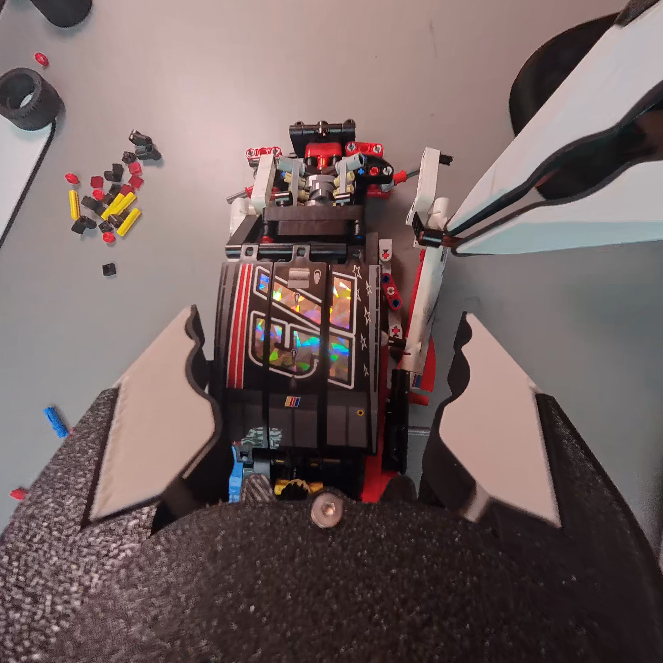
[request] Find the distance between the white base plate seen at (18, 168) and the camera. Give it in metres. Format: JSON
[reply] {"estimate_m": 0.222}
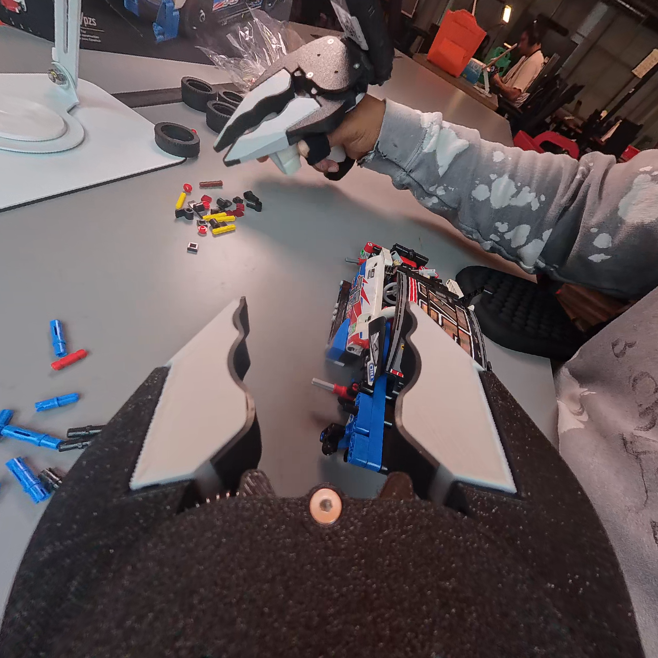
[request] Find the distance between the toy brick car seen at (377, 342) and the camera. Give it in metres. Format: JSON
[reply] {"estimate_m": 0.171}
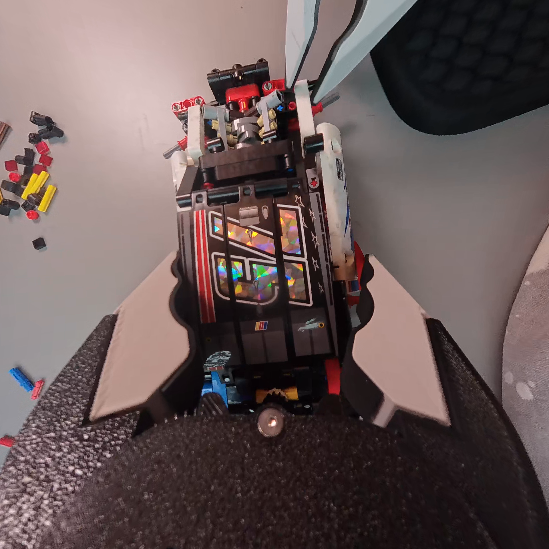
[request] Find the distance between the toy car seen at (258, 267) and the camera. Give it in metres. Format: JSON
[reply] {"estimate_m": 0.109}
